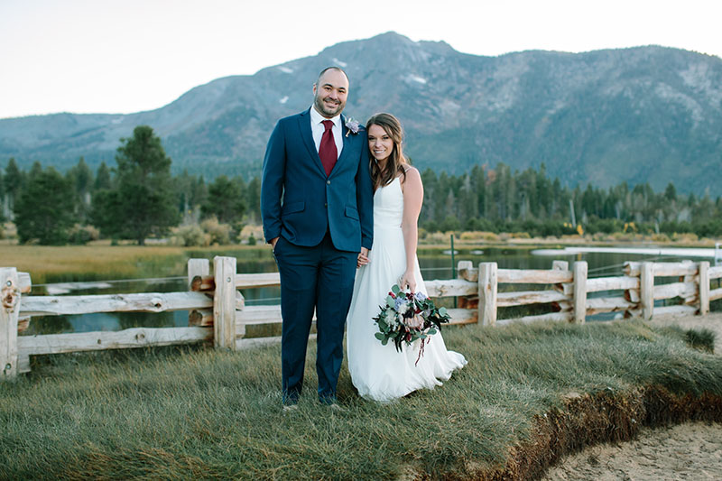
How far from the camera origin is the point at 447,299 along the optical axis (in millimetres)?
12734

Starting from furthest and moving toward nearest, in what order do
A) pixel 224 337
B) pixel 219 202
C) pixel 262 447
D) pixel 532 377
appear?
pixel 219 202, pixel 224 337, pixel 532 377, pixel 262 447

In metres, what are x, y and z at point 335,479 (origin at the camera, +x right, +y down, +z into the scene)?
(-0.12, 1.16, 2.38)

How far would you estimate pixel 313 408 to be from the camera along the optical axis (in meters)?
3.19

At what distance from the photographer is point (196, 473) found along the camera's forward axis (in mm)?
2328

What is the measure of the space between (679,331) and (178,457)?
6.60 meters

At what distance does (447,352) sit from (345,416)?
1.37 metres

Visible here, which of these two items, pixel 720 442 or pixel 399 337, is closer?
pixel 399 337

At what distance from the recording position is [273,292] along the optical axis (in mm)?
16969

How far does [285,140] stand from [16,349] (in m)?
3.59

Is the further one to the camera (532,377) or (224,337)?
(224,337)

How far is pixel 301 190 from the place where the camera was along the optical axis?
3197mm

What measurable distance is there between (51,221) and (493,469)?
94.3 feet

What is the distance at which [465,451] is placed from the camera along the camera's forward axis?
108 inches

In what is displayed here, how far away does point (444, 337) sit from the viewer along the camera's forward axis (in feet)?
18.1

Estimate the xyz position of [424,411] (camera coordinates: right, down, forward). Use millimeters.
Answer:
(406, 1095, 3131)

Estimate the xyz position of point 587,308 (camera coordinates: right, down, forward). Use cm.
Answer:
(372, 111, 805)

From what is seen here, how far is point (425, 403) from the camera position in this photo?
331 cm

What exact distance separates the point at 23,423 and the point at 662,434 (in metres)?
4.85

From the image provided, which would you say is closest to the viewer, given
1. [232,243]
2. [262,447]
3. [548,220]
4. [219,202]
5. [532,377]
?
[262,447]

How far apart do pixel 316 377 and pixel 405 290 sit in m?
1.22

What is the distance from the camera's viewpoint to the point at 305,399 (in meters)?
3.31
